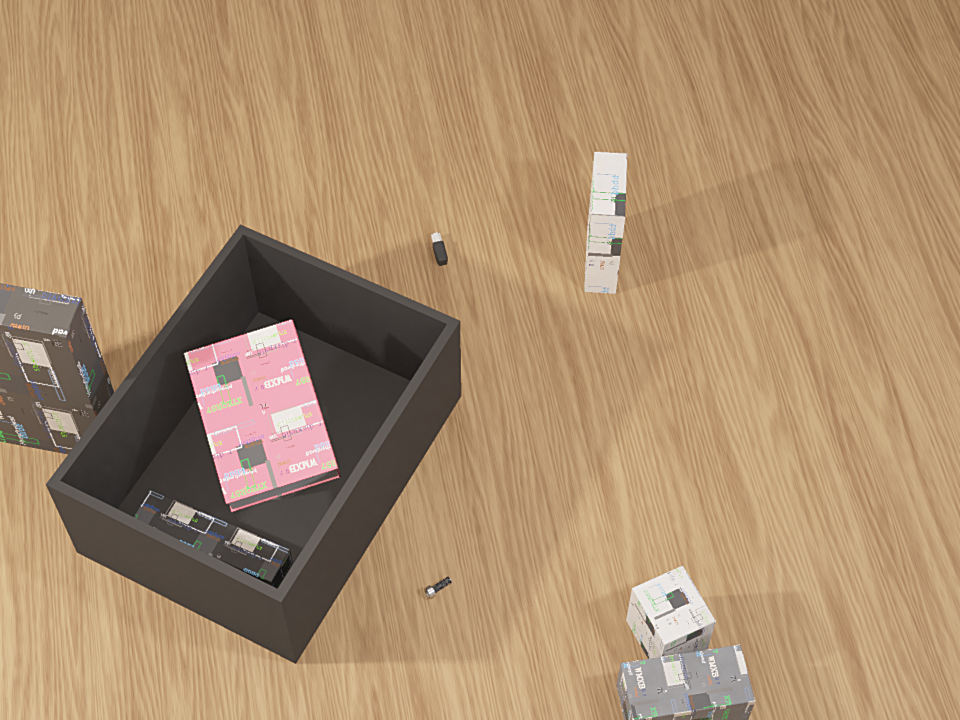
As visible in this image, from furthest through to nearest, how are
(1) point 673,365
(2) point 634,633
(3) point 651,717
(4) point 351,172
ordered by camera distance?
(4) point 351,172 > (1) point 673,365 > (2) point 634,633 > (3) point 651,717

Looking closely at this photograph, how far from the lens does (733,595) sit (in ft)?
6.393

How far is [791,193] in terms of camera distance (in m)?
2.264

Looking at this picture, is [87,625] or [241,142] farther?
[241,142]

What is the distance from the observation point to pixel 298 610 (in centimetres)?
182.7

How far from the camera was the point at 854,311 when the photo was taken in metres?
2.161

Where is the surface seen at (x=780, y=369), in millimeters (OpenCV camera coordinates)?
(378, 12, 2114)

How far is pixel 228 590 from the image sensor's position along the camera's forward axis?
181.3 cm

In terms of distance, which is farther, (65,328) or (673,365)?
(673,365)

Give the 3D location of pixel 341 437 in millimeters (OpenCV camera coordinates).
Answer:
(-170, 95, 2057)

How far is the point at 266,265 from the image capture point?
204.7 centimetres

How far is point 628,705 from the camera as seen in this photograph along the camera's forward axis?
5.967 ft

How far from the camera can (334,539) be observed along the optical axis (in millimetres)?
1843

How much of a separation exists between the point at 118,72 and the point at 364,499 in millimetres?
839

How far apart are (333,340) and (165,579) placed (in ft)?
1.285

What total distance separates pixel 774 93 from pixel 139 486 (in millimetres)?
1034

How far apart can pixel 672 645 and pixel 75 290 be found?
90.4cm
